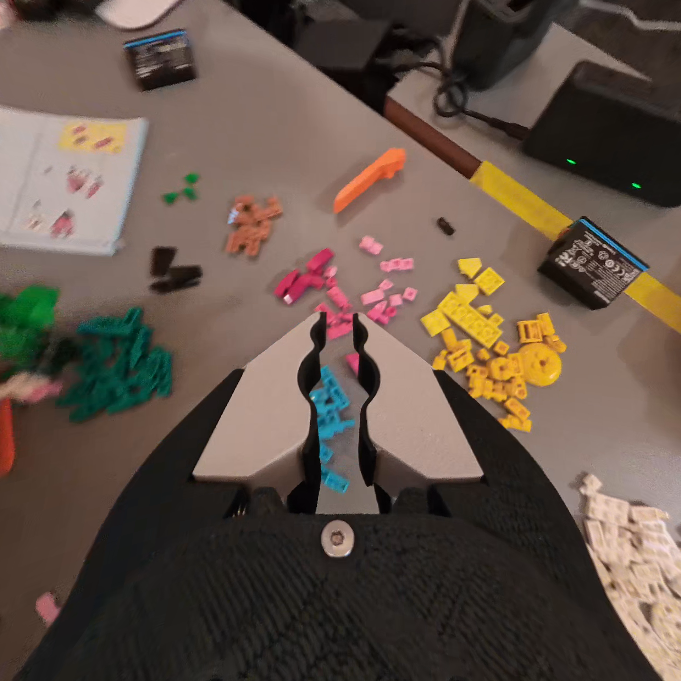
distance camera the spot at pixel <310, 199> 24.0cm
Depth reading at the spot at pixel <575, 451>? 19.9cm
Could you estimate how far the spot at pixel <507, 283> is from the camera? 22.2cm
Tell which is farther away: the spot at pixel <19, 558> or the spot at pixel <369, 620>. the spot at pixel <19, 558>
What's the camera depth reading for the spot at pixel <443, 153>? 25.7cm
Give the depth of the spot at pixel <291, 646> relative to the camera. 3.9cm
